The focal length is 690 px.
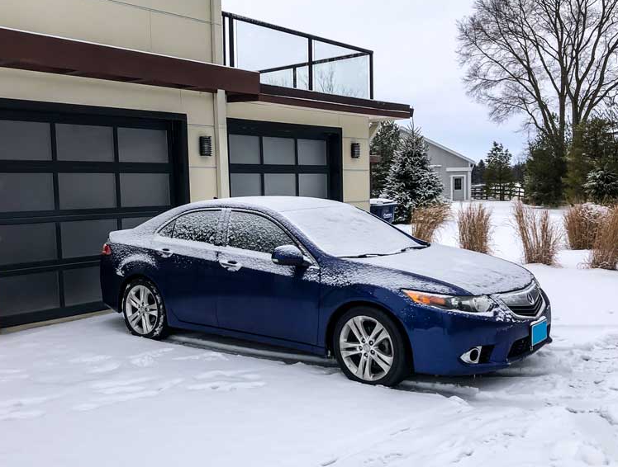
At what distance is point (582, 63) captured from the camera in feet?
113

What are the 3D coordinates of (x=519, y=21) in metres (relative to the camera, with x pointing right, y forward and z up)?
(10.45, 34.66, 10.57)

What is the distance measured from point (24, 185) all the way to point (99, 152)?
1.10m

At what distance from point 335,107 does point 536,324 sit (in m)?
6.77

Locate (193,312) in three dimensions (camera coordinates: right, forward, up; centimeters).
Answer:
(-112, 669, -77)

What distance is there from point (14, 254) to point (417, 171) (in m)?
20.1

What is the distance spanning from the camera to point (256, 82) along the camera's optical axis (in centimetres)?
997

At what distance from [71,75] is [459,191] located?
3921 cm

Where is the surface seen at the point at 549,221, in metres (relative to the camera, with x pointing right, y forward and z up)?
(4.01, 11.58, 0.20)

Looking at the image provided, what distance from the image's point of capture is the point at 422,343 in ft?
17.1

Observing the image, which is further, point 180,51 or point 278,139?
point 278,139

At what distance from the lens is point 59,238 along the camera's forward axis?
27.5ft

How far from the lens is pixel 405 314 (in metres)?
5.28

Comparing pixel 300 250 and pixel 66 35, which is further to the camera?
pixel 66 35

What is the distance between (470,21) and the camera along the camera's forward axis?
119 feet

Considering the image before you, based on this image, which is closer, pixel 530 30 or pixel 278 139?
pixel 278 139

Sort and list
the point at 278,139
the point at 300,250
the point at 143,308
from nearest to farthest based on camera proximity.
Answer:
the point at 300,250, the point at 143,308, the point at 278,139

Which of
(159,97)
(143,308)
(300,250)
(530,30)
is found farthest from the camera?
(530,30)

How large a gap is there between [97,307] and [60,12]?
11.9ft

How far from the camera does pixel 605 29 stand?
3334cm

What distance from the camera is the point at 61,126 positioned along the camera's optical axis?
8328mm

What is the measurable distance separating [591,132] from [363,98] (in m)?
20.8

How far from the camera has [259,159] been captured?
11.1 m
